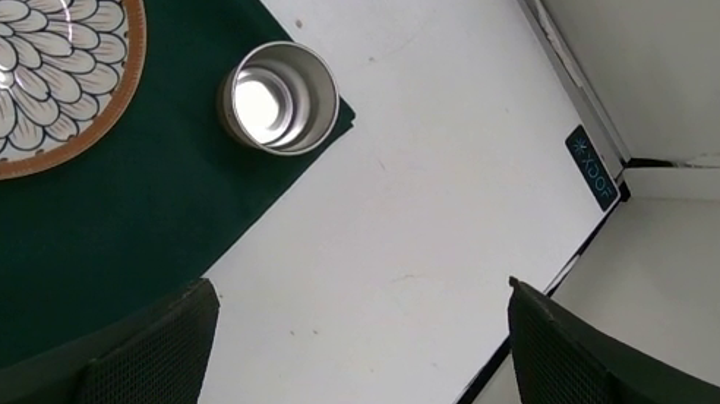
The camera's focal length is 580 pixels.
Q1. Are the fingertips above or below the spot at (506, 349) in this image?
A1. above

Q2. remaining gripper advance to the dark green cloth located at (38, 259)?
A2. 15.4cm

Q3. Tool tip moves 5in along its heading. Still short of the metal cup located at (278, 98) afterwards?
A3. yep

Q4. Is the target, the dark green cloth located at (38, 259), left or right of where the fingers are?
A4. left

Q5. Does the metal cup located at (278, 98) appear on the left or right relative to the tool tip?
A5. left

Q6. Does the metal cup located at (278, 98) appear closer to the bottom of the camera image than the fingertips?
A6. nope

